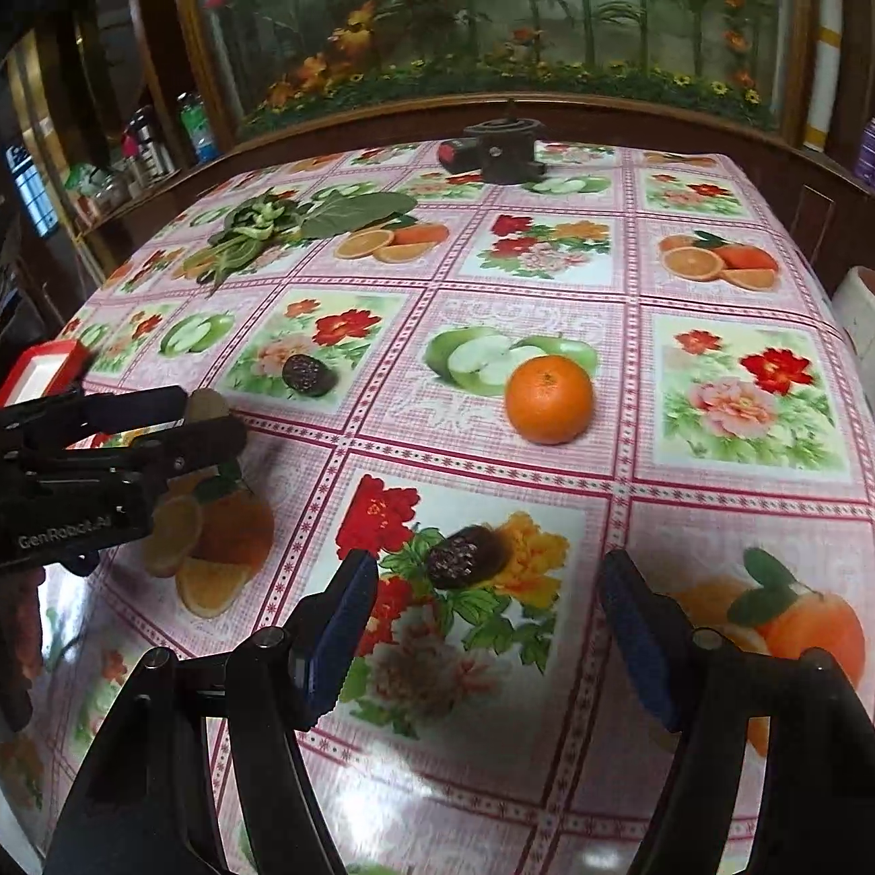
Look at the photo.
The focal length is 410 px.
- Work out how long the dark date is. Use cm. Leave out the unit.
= 3.0
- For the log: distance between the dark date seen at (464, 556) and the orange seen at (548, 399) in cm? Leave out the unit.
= 6.4
